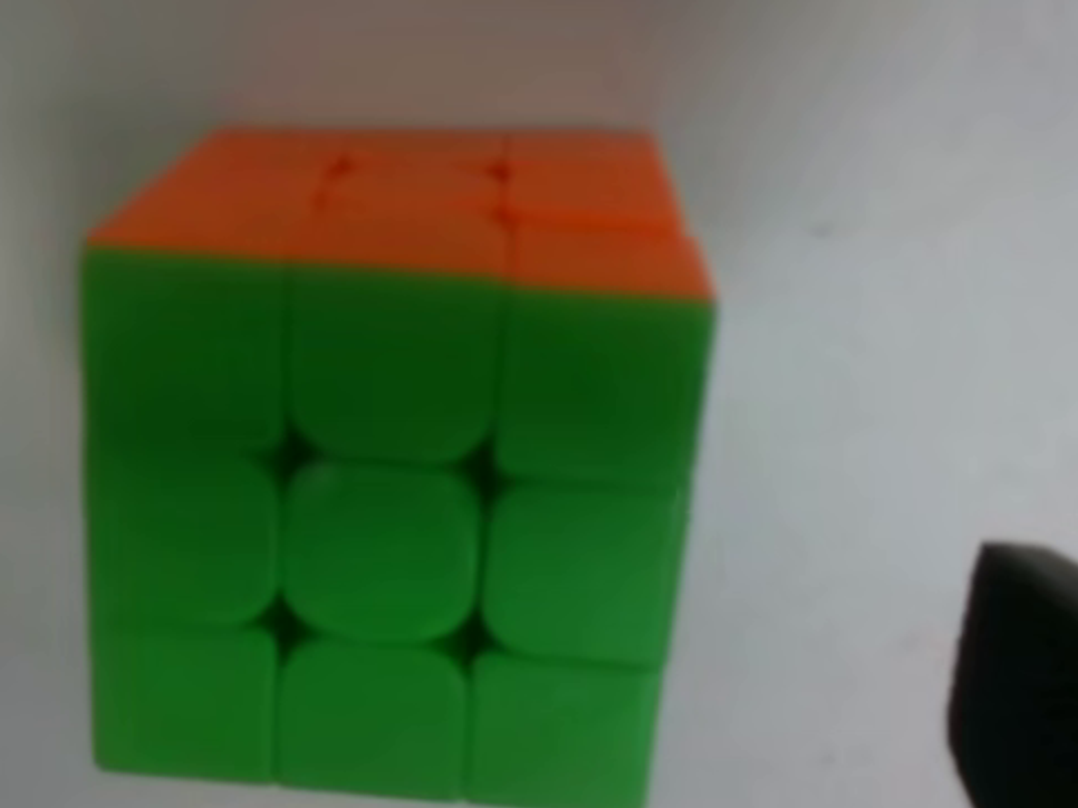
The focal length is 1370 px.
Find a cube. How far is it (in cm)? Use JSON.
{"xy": [400, 362], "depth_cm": 12.2}
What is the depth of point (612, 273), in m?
0.123
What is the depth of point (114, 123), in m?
0.175
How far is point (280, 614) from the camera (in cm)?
13.4
